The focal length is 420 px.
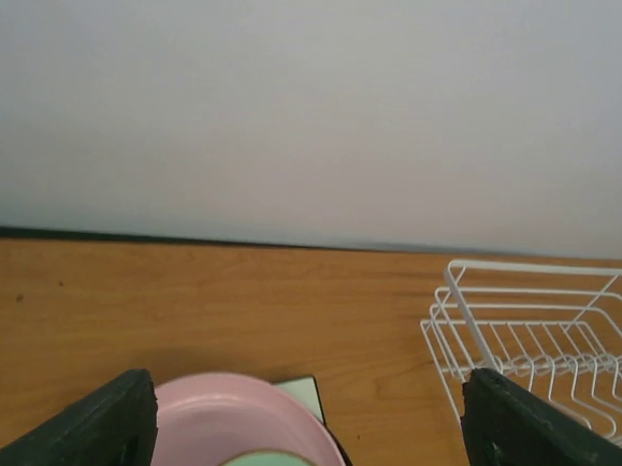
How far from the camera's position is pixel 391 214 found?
57.5 centimetres

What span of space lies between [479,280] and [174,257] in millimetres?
433

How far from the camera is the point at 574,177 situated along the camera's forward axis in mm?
590

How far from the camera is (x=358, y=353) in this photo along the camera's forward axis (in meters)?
0.47

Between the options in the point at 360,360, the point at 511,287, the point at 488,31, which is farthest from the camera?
the point at 511,287

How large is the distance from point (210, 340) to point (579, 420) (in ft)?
1.44

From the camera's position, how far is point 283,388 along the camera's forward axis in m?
0.39

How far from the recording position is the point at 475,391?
0.288 ft

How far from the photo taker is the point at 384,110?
447mm

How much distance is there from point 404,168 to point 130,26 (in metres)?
0.33

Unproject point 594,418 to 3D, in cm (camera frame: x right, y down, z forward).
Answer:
(34.1, 22.3, 50.2)

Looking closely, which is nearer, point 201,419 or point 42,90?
point 201,419

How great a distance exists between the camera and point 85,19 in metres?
0.33

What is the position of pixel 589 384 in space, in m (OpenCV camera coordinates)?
(0.357, 0.195, 0.538)

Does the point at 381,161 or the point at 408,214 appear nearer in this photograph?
the point at 381,161

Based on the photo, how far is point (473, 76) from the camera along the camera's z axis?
0.44 m

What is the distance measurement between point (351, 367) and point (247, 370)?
0.12 metres

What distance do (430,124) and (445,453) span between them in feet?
1.14

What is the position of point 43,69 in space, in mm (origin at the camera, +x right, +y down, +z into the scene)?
(-228, -139, 352)

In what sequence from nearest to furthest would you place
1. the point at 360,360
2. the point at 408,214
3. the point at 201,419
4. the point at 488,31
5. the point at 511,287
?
the point at 201,419, the point at 488,31, the point at 360,360, the point at 408,214, the point at 511,287

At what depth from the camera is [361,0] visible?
35.9cm

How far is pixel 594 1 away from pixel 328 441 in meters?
0.46

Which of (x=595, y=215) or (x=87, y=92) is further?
(x=595, y=215)
